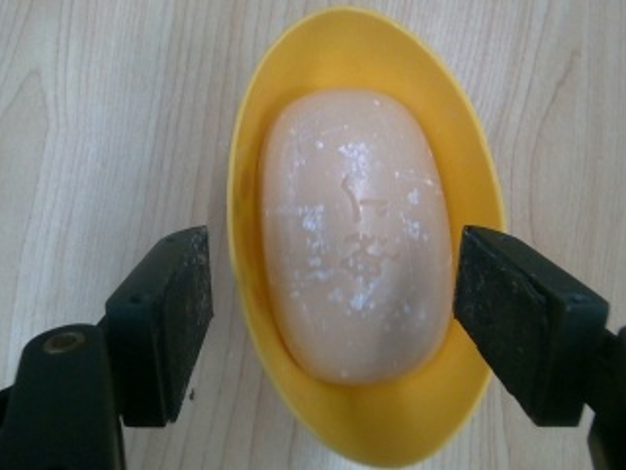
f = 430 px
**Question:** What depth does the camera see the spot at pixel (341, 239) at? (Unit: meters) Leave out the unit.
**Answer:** 0.122

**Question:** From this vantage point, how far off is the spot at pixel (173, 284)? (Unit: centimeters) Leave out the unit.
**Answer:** 7.4

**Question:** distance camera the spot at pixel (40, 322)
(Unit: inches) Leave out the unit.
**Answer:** 6.5

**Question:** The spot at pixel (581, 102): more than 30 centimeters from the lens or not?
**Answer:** No.

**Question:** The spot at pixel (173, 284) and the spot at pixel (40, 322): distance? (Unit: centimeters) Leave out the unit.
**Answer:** 12.7

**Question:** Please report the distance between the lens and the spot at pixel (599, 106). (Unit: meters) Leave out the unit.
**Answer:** 0.185

